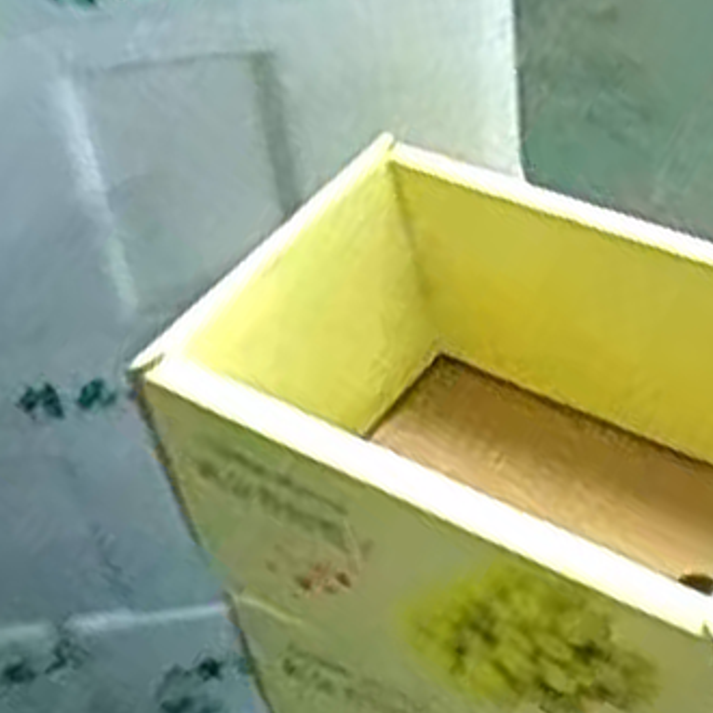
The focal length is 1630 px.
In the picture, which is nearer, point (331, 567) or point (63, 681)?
point (331, 567)

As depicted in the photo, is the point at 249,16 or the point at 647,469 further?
the point at 249,16

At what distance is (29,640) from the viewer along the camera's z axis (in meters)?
0.95

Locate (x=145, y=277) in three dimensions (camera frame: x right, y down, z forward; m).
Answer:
(-0.098, -0.036, 0.785)

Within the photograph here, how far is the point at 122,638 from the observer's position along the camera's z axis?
0.95 meters

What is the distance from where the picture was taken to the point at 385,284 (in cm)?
62.0

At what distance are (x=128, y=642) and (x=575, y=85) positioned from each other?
145.9 cm

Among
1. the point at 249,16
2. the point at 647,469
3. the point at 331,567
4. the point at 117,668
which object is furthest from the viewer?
the point at 117,668

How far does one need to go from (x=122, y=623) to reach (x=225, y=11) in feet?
1.32

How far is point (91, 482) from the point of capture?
872mm

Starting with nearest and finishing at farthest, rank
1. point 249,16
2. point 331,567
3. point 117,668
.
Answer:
point 331,567, point 249,16, point 117,668

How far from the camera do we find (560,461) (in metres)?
0.62

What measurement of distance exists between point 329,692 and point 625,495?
135 mm

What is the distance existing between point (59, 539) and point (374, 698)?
343mm

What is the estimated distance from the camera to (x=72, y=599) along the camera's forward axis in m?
0.93

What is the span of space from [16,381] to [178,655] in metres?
0.22

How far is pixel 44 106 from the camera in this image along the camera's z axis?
708mm

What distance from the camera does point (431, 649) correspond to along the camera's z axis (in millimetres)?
531

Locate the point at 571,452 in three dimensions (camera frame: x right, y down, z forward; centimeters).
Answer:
(8.3, 3.7, 62.6)

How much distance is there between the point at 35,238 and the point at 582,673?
37.6 cm

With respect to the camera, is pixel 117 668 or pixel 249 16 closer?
pixel 249 16

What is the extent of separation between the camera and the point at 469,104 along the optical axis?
0.71 meters

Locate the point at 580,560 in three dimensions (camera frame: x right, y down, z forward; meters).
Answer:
(0.062, 0.057, 0.449)
